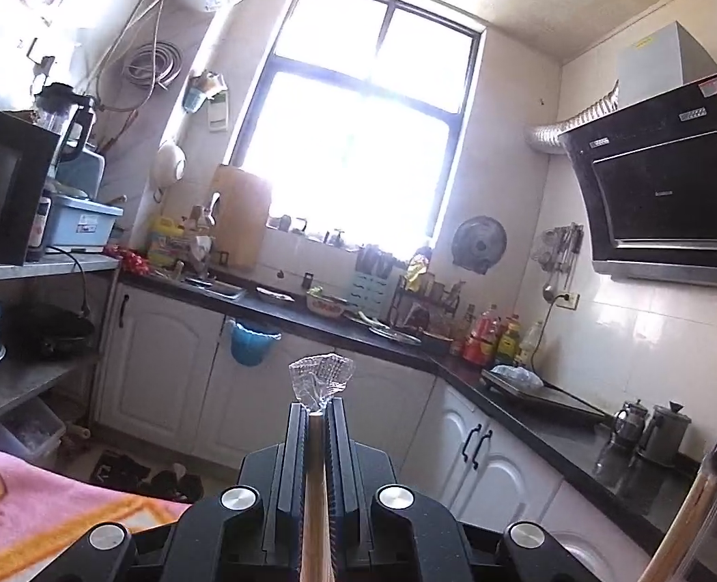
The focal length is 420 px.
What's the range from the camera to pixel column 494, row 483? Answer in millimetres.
Its depth is about 1007 millimetres.
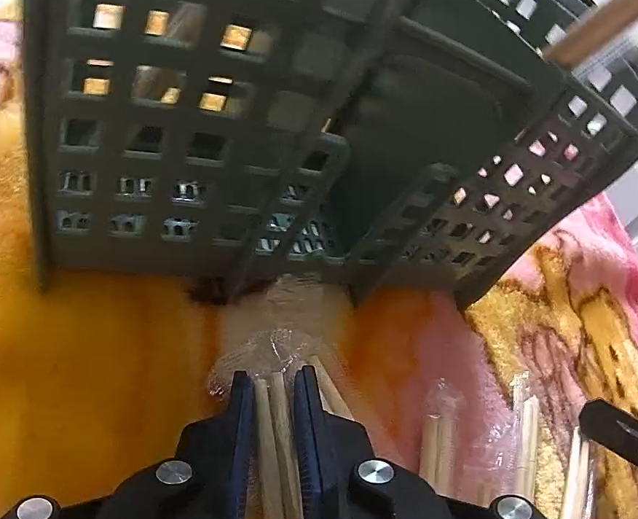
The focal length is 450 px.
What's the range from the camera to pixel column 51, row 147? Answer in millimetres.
Its depth is about 79 millimetres.
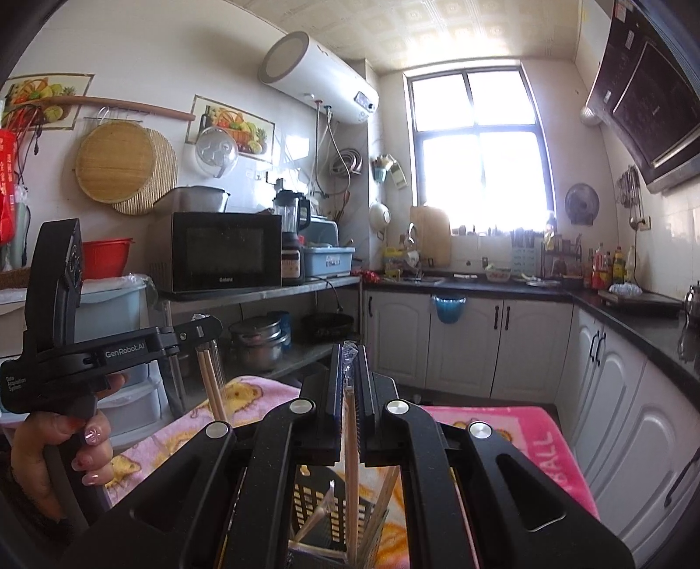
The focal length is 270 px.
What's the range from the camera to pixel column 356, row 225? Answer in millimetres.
Its depth is about 1928 millimetres.
